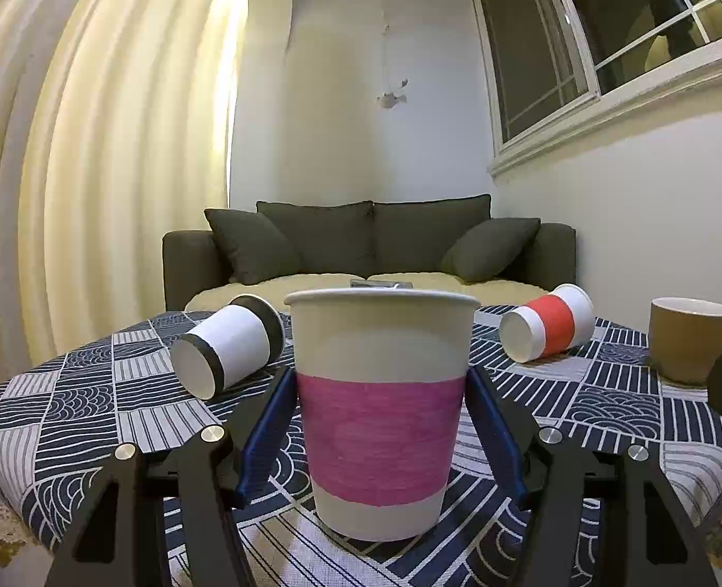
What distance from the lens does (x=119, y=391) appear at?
22.2 centimetres

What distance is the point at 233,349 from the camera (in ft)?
0.79

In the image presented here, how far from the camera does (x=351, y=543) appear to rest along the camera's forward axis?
10.1 cm

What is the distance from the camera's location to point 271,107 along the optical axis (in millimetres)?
1482

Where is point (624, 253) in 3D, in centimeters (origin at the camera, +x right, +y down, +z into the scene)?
(69.1, -10.5, 63.5)

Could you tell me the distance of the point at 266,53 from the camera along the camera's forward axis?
141.8 centimetres

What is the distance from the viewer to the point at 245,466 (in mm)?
66

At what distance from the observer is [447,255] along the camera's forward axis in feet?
3.92

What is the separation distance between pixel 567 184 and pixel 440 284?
0.56 m

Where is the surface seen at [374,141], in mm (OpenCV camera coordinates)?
(57, -760, 1487)

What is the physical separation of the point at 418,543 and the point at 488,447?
0.185 ft

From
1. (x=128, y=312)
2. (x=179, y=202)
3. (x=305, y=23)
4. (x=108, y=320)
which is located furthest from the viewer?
(x=305, y=23)

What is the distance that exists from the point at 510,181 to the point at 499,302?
760mm

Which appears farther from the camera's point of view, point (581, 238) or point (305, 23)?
point (305, 23)

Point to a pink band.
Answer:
(381, 411)

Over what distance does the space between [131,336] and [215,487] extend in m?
0.46

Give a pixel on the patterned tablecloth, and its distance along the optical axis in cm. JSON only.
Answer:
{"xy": [120, 411], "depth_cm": 18.9}

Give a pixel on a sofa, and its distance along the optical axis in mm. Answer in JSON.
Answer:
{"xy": [370, 249], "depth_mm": 1394}

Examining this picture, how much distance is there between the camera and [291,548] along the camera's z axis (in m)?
0.10

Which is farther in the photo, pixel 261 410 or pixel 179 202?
pixel 179 202

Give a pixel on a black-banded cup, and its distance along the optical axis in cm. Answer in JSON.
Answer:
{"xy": [229, 348], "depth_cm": 23.7}
